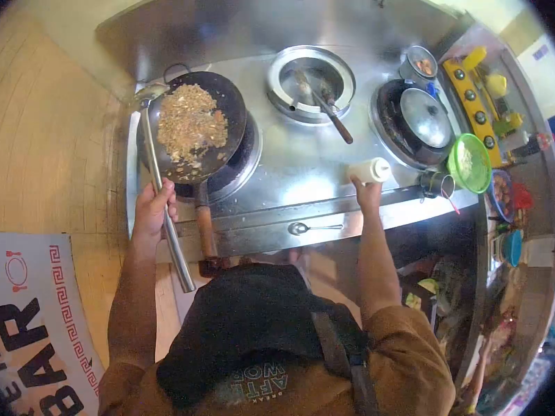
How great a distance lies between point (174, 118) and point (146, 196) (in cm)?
36.1

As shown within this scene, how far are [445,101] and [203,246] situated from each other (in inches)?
43.01

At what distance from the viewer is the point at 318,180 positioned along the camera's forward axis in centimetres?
66.6

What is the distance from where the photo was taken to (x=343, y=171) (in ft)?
2.189

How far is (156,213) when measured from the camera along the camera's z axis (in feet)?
1.109

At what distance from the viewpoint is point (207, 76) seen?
1.810ft

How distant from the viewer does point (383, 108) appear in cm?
62.3

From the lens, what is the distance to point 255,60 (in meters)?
0.714

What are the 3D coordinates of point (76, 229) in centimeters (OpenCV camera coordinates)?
(-71.0, 7.9, 50.2)

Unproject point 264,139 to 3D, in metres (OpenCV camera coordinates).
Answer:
(-0.041, -0.222, 0.670)

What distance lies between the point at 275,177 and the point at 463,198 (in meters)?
0.702

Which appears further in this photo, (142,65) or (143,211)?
(142,65)

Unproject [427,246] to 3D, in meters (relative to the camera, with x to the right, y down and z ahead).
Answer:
(0.835, 0.215, 0.961)

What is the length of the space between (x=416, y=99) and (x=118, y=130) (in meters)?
1.269

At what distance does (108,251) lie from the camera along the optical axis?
65.3 cm

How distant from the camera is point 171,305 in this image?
109.2 cm

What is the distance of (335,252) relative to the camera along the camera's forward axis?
1.277m

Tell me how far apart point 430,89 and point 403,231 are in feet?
2.559

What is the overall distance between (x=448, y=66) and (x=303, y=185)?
897 millimetres
